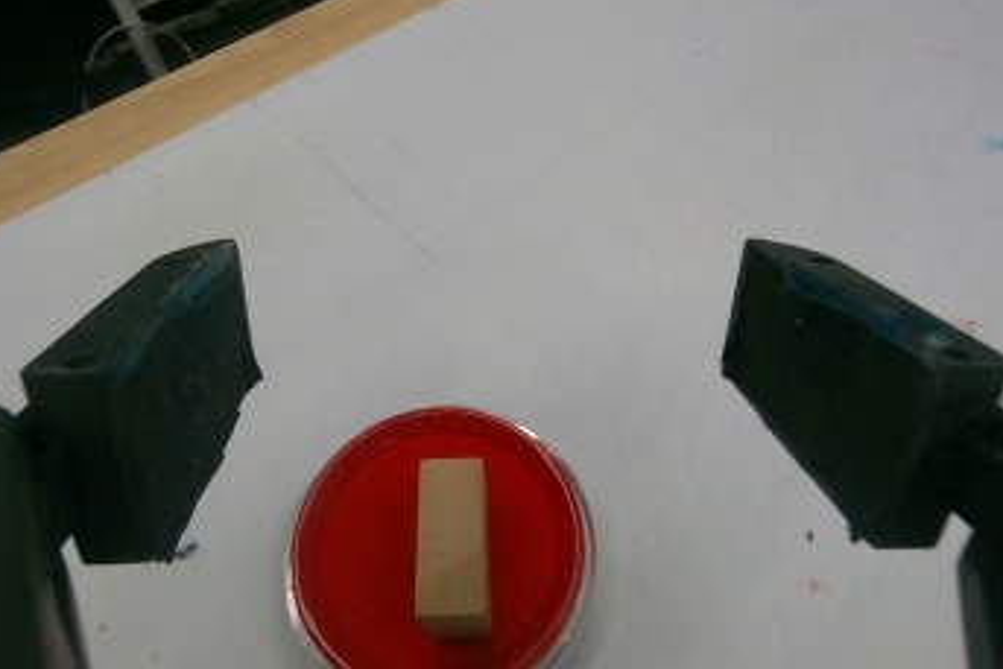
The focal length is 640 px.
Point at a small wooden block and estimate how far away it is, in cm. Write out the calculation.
Position in the image: (454, 556)
Endpoints: (419, 547), (486, 547)
Apparent size = 486 − 419 = 67 px
Physical size ≈ 1.5 cm
Distance = focal length × physical size / apparent size = 640 × 1.5 / 67 = 14.3 cm
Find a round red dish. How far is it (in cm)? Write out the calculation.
Position in the image: (355, 544)
Endpoints: (293, 537), (589, 537)
Apparent size = 589 − 293 = 296 px
Physical size ≈ 7.7 cm
Distance = focal length × physical size / apparent size = 640 × 7.7 / 296 = 16.6 cm
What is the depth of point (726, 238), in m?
0.232
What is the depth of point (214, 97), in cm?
36.3
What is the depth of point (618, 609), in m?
0.162
